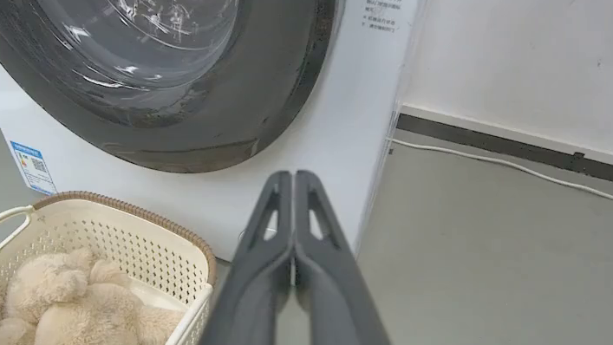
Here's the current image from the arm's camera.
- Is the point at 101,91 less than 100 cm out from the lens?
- yes
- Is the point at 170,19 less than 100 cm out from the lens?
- yes
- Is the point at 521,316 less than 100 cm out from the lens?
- yes
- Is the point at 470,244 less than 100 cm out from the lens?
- yes
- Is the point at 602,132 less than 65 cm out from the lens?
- no
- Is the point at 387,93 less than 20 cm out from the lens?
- no
